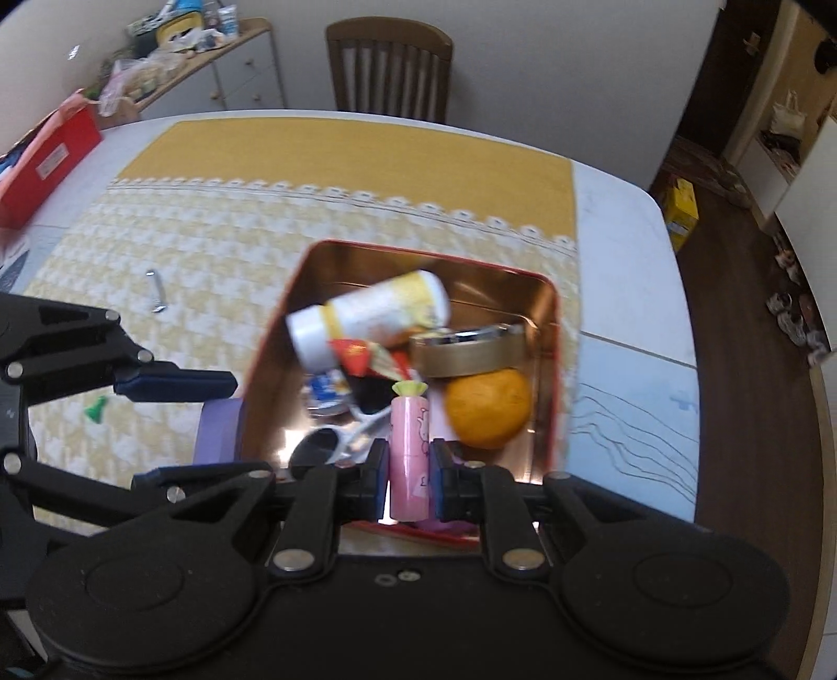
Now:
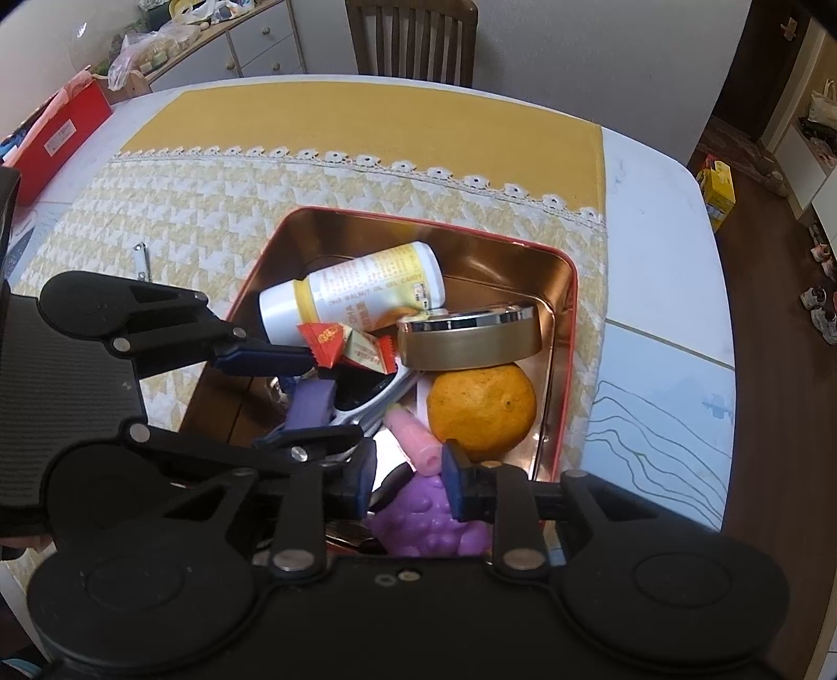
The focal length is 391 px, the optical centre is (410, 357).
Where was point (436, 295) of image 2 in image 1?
[442, 315]
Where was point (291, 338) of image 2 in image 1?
[321, 352]
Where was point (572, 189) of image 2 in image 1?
[547, 219]
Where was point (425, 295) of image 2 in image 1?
[433, 315]
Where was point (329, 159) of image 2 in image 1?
[329, 194]
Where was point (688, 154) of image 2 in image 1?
[650, 178]
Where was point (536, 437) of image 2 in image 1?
[531, 431]
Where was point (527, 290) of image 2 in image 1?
[514, 309]
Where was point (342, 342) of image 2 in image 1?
[367, 355]
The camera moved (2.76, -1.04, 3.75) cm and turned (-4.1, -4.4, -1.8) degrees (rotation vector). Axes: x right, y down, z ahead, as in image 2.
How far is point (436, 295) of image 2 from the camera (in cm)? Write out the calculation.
Same point in image 1: (442, 315)
Lens distortion: small
Corrected for the turn = (442, 315) rotated by (4.1, 4.4, 1.8) degrees = (475, 287)
Parallax in x = 475 - 436 = 39 px
Pixels from centre = 475 - 410 = 65 px
Depth = (focal length · move right - pixels from centre · move ahead) / parallax = (391 · 2.76 - 65 · 3.75) / 39 = (1079.16 - 243.75) / 39 = 835.41 / 39 = 21.4 cm
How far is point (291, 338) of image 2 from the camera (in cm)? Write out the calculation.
Same point in image 1: (321, 352)
Lens distortion: small
Corrected for the turn = (321, 352) rotated by (4.1, 4.4, 1.8) degrees = (352, 322)
Parallax in x = 352 - 291 = 61 px
Pixels from centre = 352 - 410 = -58 px
Depth = (focal length · move right - pixels from centre · move ahead) / parallax = (391 · 2.76 - (-58) · 3.75) / 61 = (1079.16 - (-217.5)) / 61 = 1296.66 / 61 = 21.3 cm
